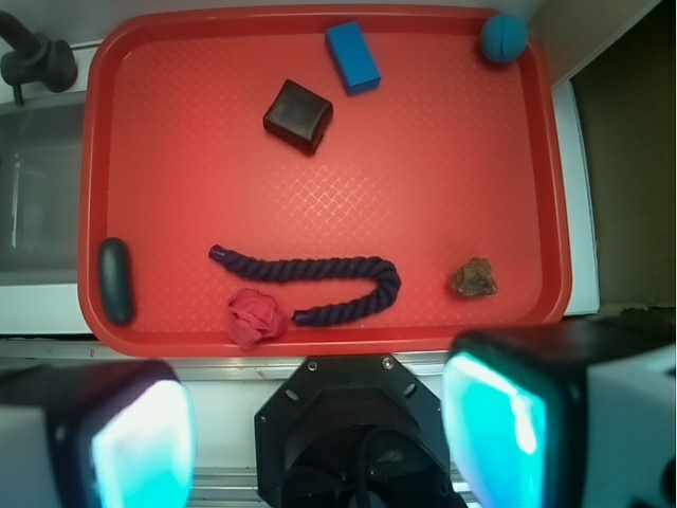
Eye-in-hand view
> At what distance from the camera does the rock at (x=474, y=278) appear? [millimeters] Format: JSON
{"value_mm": 272}
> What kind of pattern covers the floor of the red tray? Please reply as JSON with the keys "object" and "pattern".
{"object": "red tray", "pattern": "embossed crosshatch"}
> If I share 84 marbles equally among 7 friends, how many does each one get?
Each friend gets 12 marbles.
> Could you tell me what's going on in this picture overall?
A red tray is seen from above with a handful of small objects spread out on it, including blocks, a ball, a piece of rope and a brown lump. A grey sink with a dark tap is to the left, and parts of a gripper with two glowing cyan-white pads show along the bottom.
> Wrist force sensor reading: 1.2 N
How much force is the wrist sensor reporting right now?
1.2 N
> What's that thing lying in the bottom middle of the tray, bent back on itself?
A dark purple twisted rope
